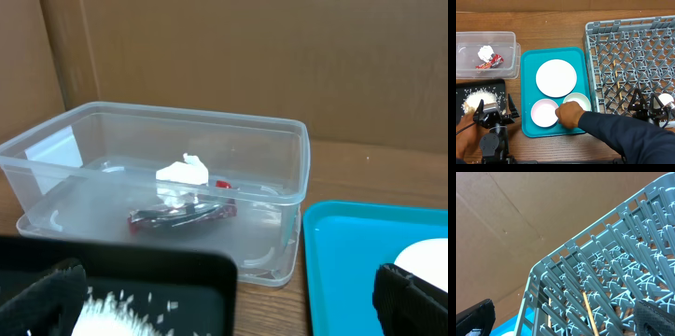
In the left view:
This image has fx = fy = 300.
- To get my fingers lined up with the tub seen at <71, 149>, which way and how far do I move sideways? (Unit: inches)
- My estimate is 8.6 inches left.
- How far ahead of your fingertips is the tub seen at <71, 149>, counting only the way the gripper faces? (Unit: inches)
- I'd say 12.1 inches.
